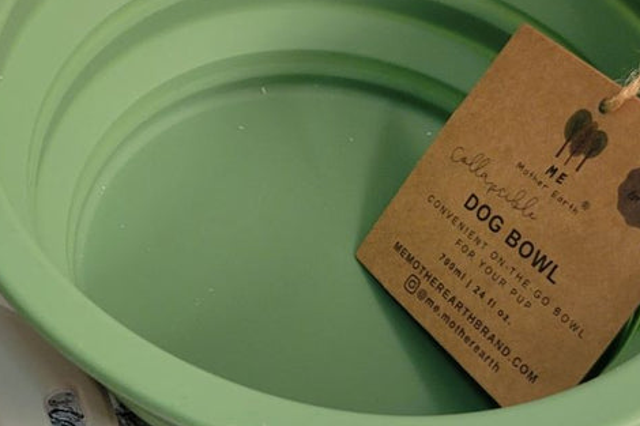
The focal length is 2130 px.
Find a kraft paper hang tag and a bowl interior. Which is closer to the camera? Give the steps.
Kraft paper hang tag: at (539, 219), depth ≈ 42.0 cm
Bowl interior: at (296, 108), depth ≈ 47.0 cm
Comparison: 42.0 < 47.0
Answer: kraft paper hang tag
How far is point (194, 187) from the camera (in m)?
0.45
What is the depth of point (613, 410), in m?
0.34
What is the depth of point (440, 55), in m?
0.46
